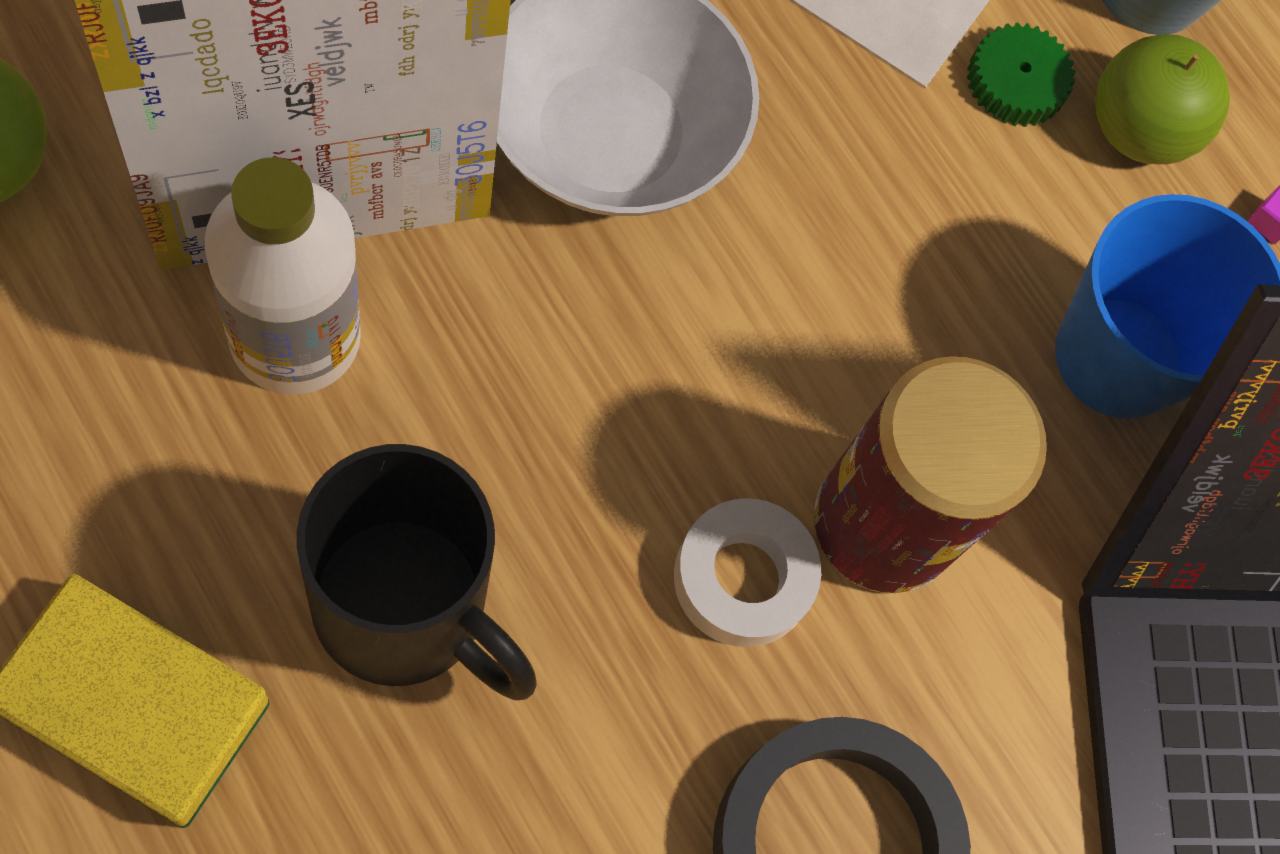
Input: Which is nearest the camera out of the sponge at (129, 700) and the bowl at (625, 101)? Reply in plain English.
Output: That's the sponge.
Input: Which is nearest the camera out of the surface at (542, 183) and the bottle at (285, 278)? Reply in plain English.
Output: That's the bottle at (285, 278).
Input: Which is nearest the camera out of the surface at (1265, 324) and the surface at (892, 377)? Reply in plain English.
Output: That's the surface at (1265, 324).
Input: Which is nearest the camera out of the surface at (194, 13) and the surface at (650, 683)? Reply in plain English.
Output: That's the surface at (194, 13).
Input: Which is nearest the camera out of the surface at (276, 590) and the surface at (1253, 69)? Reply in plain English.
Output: That's the surface at (276, 590).
